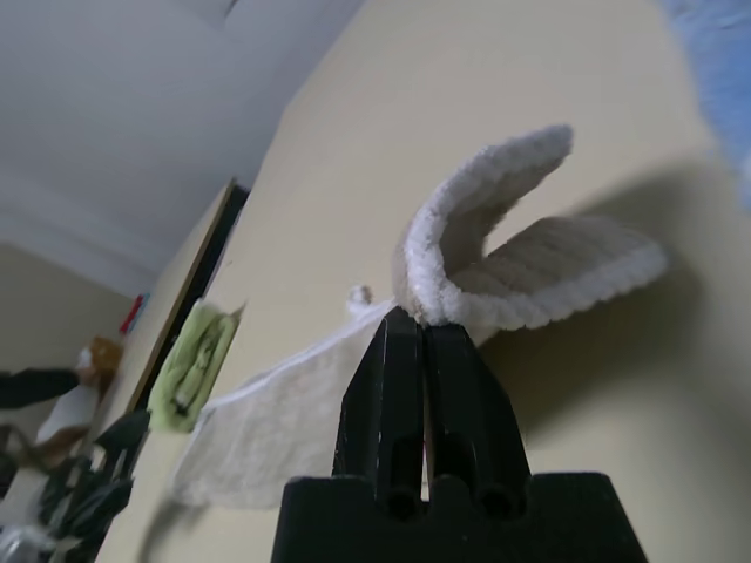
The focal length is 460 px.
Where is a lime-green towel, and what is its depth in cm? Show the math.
Pixel: (189, 372)
Opposite edges: (164, 430), (215, 309)
Size in the image = √((215 − 164)² + (430 − 309)²) = 131 px
Physical size ≈ 17.3 cm
Depth = focal length × physical size / size in the image = 460 × 17.3 / 131 = 60.7 cm
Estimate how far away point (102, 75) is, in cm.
170.5
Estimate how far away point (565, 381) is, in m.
0.190
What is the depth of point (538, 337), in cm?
21.2
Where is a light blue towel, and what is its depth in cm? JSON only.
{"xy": [712, 28], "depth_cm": 17.8}
